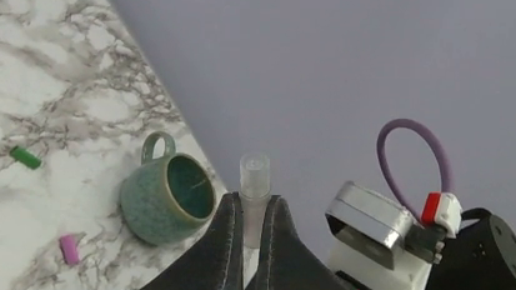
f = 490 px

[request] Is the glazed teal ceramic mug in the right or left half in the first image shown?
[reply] left
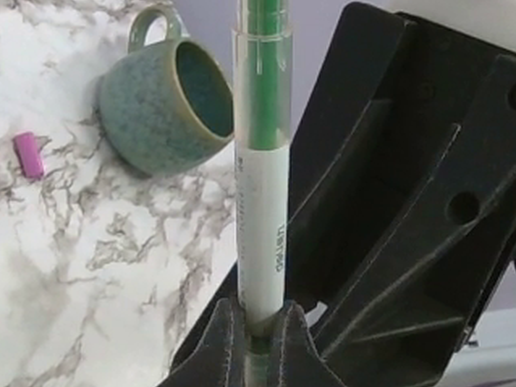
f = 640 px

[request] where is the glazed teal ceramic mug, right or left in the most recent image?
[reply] left
